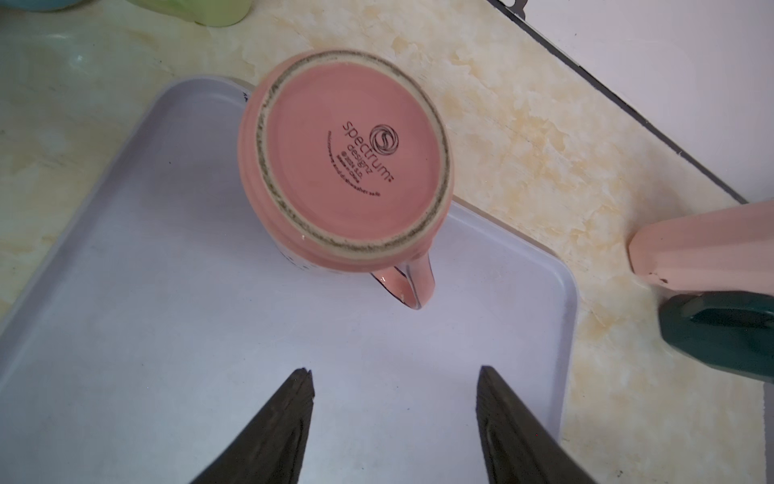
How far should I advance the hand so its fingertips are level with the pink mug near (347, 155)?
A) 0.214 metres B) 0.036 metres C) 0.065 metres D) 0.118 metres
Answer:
B
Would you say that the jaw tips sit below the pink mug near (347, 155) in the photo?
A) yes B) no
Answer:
A
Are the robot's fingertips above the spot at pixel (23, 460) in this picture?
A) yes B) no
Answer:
A
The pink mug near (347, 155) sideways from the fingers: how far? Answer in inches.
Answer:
left 0.6 inches
